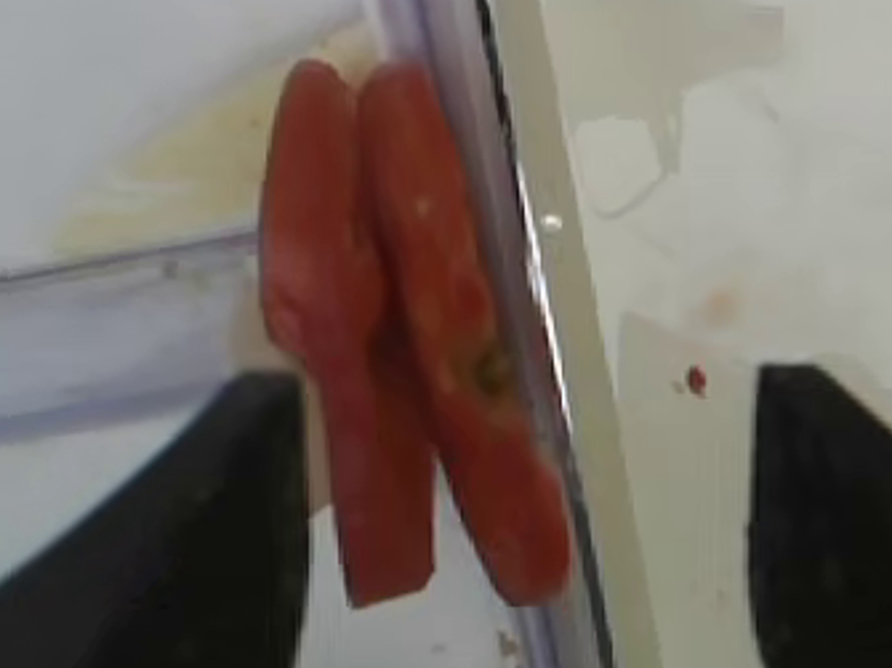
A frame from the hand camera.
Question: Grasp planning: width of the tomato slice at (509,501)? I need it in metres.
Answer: 0.014 metres

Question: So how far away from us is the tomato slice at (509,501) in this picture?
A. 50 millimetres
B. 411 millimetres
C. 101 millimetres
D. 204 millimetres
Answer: D

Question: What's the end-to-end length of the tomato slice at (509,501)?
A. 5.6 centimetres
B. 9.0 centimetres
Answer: B

